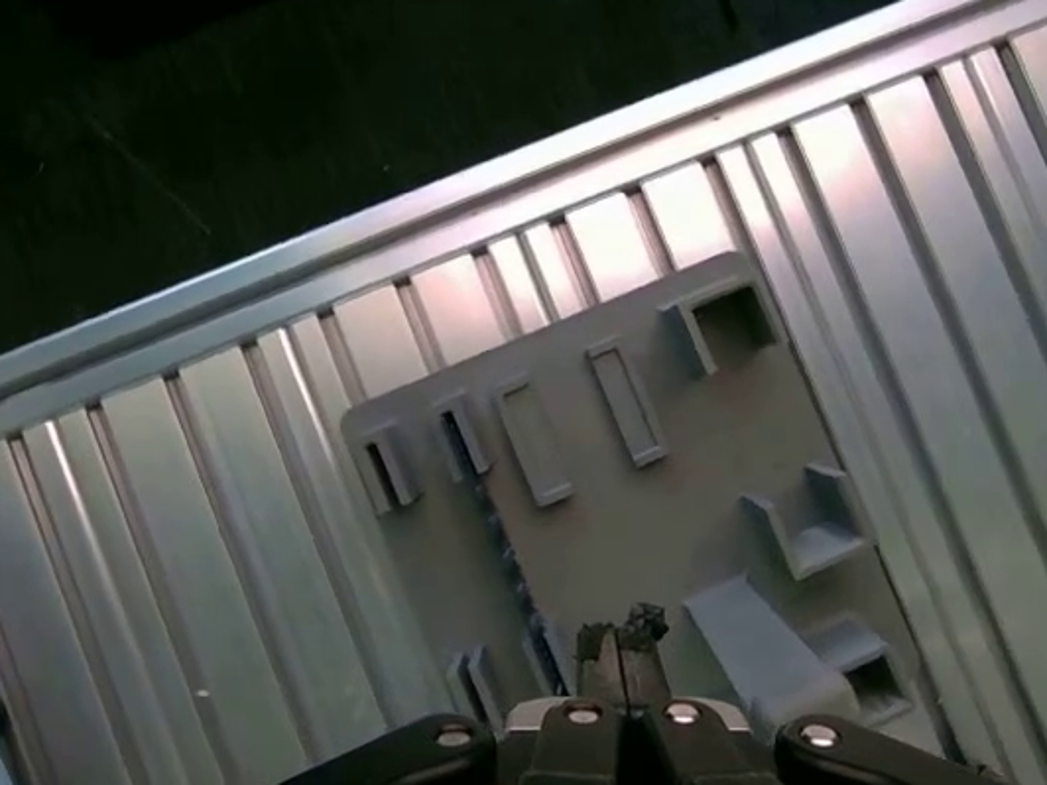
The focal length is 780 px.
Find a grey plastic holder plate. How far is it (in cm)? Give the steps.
Pixel: (646, 441)
Endpoints: (438, 654), (847, 491)
Size in the image = √((847 - 438)² + (654 - 491)²) = 440 px
Real size ≈ 19.7 cm
Depth = focal length · real size / size in the image = 780 · 19.7 / 440 = 34.9 cm
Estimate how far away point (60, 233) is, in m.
1.17
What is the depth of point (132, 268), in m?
1.16
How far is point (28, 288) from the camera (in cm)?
116.3
